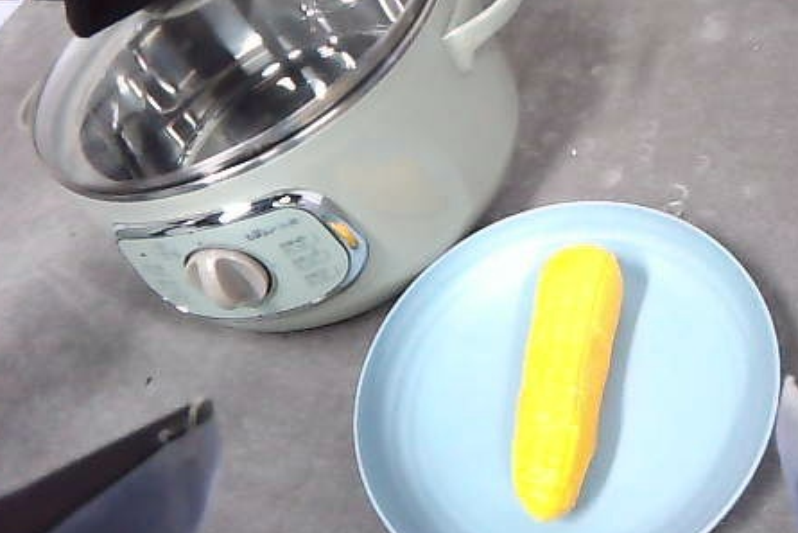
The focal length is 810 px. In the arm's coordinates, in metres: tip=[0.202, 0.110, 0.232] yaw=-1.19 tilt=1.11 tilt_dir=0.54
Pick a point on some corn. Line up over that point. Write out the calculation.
Corn: pixel (567, 374)
Going straight down, the gripper lands: below the picture
Error right in the picture ≈ -0.026 m
Error up in the picture ≈ 0.124 m
Picture right, in the arm's axes = (cos(yaw), sin(yaw)) = (cos(-1.19), sin(-1.19)) = (0.372, -0.928)
Picture up, in the arm's axes = (-sin(yaw), cos(yaw)) = (0.928, 0.372)
Move = error right × picture right + error up × picture up = -0.026 × (0.372, -0.928) + 0.124 × (0.928, 0.372) = (0.105, 0.070) m
Goal = tip + move = (0.202, 0.110) + (0.105, 0.070) = (0.307, 0.180) m
Distance to move = √(0.105² + 0.070²) = 0.126 m
Lined up before the move (within 0.02 m)? 0.126 ≥ 0.02, so no
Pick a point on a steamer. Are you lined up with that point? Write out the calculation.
Steamer: pixel (438, 140)
Going straight down, the gripper lands: below the picture
Error right in the picture ≈ -0.074 m
Error up in the picture ≈ 0.238 m
Picture right, in the arm's axes = (cos(yaw), sin(yaw)) = (cos(-1.19), sin(-1.19)) = (0.372, -0.928)
Picture up, in the arm's axes = (-sin(yaw), cos(yaw)) = (0.928, 0.372)
Move = error right × picture right + error up × picture up = -0.074 × (0.372, -0.928) + 0.238 × (0.928, 0.372) = (0.193, 0.157) m
Goal = tip + move = (0.202, 0.110) + (0.193, 0.157) = (0.395, 0.267) m
Distance to move = √(0.193² + 0.157²) = 0.249 m
Lined up (within 0.02 m)? 0.249 ≥ 0.02, so no
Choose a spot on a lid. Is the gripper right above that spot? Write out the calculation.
Lid: pixel (278, 18)
Going straight down, the gripper lands: below the picture
Error right in the picture ≈ -0.190 m
Error up in the picture ≈ 0.389 m
Picture right, in the arm's axes = (cos(yaw), sin(yaw)) = (cos(-1.19), sin(-1.19)) = (0.372, -0.928)
Picture up, in the arm's axes = (-sin(yaw), cos(yaw)) = (0.928, 0.372)
Move = error right × picture right + error up × picture up = -0.190 × (0.372, -0.928) + 0.389 × (0.928, 0.372) = (0.290, 0.321) m
Goal = tip + move = (0.202, 0.110) + (0.290, 0.321) = (0.492, 0.431) m
Distance to move = √(0.290² + 0.321²) = 0.433 m
Lined up (within 0.02 m)? 0.433 ≥ 0.02, so no
